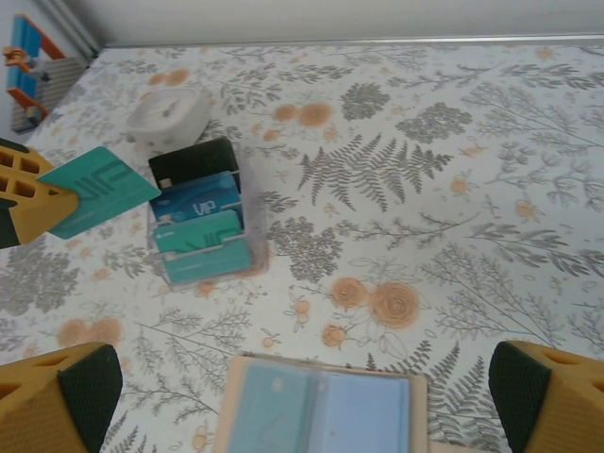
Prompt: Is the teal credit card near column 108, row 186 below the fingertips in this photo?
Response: No

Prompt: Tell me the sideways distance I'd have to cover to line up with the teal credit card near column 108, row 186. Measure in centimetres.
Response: 12.9 centimetres to the left

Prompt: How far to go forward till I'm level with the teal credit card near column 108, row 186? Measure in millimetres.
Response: About 161 millimetres

